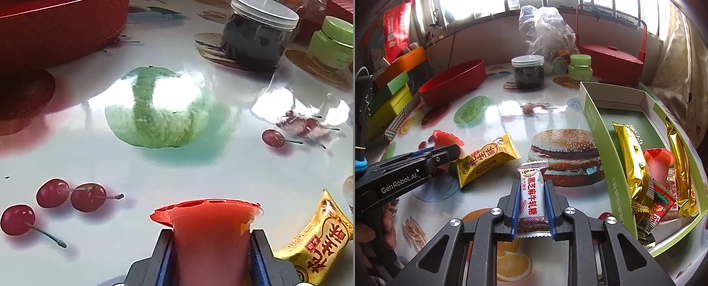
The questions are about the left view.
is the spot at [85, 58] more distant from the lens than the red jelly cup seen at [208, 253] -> Yes
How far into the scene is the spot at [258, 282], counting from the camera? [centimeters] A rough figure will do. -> 8 cm
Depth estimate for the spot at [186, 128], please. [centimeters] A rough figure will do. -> 19 cm
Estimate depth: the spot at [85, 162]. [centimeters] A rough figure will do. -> 16 cm
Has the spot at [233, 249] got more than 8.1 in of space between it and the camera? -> No
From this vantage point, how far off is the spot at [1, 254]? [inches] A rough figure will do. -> 4 in
